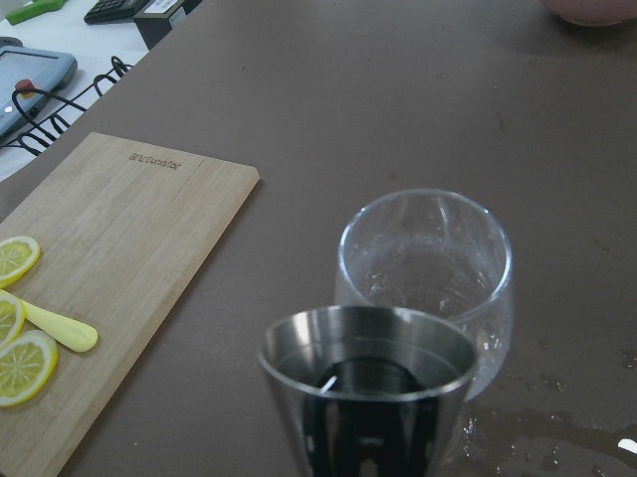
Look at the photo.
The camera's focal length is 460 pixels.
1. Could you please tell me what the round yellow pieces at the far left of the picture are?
Lemon slices
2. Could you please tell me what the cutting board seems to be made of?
The cutting board seems to be made of wood or bamboo.
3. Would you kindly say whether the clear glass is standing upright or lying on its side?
Standing upright
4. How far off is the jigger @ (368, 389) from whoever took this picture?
It's 7.3 inches away.
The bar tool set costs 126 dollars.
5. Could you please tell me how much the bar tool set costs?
The bar tool set costs 126 dollars.
